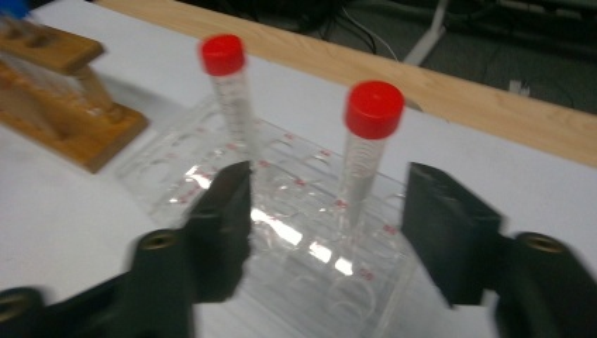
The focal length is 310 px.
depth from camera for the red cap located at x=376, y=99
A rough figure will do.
Approximately 11cm
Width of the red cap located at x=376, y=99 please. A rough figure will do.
Approximately 2cm
